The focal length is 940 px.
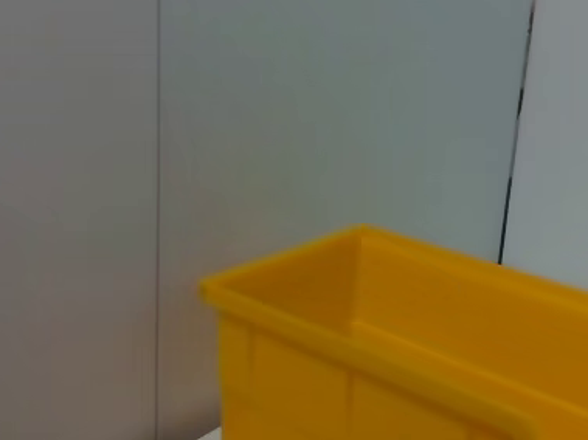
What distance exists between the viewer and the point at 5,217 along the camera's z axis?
0.43 meters

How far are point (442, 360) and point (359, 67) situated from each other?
19.5cm

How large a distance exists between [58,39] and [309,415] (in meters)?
0.21

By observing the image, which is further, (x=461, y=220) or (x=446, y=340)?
(x=461, y=220)

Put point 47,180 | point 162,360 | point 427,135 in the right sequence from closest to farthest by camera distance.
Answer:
point 47,180 → point 162,360 → point 427,135

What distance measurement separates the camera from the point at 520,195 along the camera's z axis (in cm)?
81.4

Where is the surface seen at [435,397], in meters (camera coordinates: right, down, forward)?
(0.058, 0.073, 0.393)

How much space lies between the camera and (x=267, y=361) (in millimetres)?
461

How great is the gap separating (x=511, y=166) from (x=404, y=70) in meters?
0.21

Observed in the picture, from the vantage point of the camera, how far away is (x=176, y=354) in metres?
0.55

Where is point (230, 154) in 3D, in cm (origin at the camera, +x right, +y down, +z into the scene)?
(-3.6, -3.8, 53.6)

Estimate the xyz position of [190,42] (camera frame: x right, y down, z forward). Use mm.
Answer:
(-54, -93, 492)

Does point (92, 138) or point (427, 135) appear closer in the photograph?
point (92, 138)

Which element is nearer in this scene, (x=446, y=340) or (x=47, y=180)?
(x=47, y=180)

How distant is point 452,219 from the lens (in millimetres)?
757

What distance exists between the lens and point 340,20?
58.3cm

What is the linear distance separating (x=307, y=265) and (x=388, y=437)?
0.440 feet

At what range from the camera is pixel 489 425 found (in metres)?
0.38

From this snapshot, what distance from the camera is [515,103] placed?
2.592ft

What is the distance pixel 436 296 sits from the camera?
1.765 feet

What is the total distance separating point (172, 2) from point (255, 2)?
0.201ft

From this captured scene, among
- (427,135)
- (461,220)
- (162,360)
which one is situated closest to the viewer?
(162,360)

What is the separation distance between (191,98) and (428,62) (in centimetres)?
23.0
